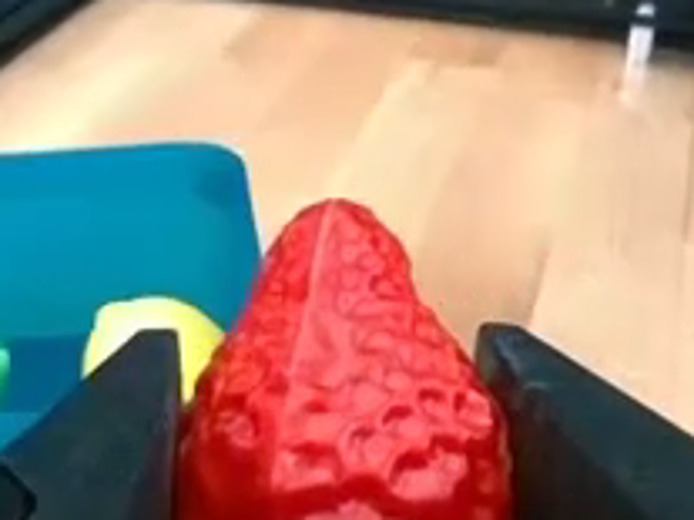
Comparing the point at x=202, y=1 with the point at x=347, y=347, the nearer to the camera is the point at x=347, y=347.
How much farther the point at x=145, y=38 is than the point at x=544, y=246 from the camera: sixteen centimetres.
The camera is separated from the point at x=326, y=276 by nine centimetres.
The point at x=145, y=350 sits ten centimetres from the camera.
The distance from the camera to the point at x=122, y=394 comes out to nine centimetres.
